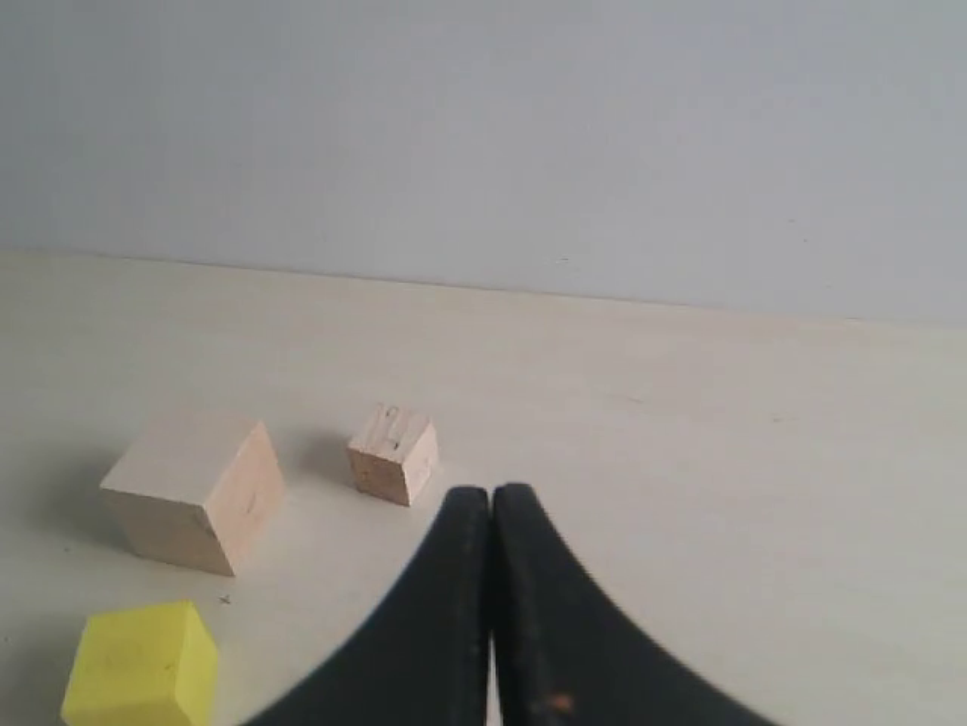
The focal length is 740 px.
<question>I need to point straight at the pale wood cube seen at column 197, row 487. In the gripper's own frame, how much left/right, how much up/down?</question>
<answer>In gripper coordinates, pointing the fingers straight at the pale wood cube seen at column 197, row 487 calls for a shift of 7.1 inches to the left and 7.4 inches down.</answer>
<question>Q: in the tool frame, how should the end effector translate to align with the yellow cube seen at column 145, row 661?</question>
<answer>Adjust 7.2 inches to the left and 9.5 inches down.</answer>
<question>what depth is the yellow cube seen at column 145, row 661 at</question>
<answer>Approximately 16.3 inches.</answer>
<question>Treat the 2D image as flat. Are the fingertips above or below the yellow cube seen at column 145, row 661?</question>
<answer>In the 2D image, the fingertips are above the yellow cube seen at column 145, row 661.</answer>
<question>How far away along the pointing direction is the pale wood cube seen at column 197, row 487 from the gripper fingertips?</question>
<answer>Around 12.6 inches forward.</answer>
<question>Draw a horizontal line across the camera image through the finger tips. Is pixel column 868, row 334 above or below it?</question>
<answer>In the camera image, pixel column 868, row 334 is above the finger tips.</answer>
